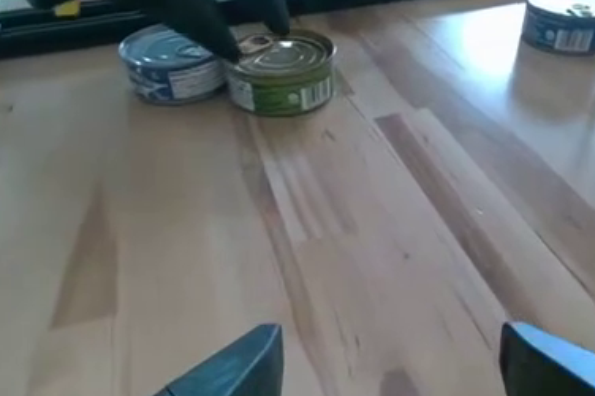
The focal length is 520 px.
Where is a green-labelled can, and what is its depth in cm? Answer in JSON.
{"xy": [282, 73], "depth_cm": 36.4}
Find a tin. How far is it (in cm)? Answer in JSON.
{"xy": [176, 72], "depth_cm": 38.2}
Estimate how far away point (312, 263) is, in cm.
27.4
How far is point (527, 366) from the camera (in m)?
0.093
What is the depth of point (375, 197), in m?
0.313
